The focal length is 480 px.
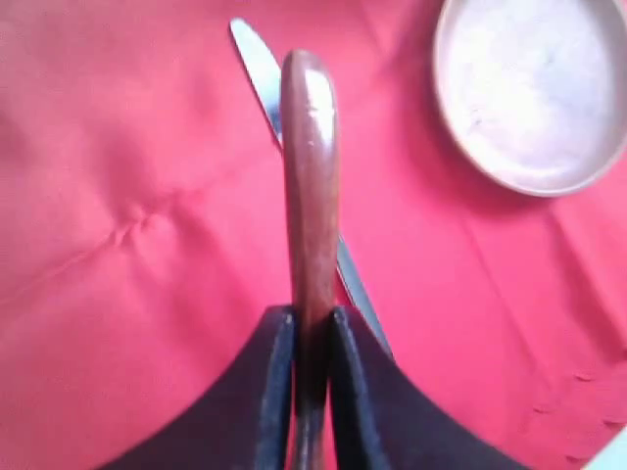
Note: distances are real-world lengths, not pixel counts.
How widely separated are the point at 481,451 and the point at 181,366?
0.20 m

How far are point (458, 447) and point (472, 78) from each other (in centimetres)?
25.6

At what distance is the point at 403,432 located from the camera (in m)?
0.07

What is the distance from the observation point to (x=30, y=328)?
219 millimetres

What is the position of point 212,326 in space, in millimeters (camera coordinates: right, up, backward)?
(-50, -57, -242)

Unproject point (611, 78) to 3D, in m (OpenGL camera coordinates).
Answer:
(0.191, 0.085, -0.310)

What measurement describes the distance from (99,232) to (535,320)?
0.26 meters

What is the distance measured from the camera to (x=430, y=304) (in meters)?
0.28

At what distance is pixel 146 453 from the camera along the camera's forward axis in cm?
6.0

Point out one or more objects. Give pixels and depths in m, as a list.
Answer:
- metal knife [258,69]: 0.251 m
- dark wooden spoon [311,176]: 0.086 m

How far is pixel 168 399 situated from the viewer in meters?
0.24

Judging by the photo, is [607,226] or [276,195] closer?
[276,195]

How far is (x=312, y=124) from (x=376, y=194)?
0.19m

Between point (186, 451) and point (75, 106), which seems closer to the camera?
point (186, 451)

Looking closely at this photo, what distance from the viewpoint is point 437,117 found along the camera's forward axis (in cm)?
28.2

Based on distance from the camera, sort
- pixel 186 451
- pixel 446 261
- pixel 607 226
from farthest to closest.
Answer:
pixel 607 226
pixel 446 261
pixel 186 451

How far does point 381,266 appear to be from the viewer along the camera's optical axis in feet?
0.89

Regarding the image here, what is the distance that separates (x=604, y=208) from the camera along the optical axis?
316 millimetres
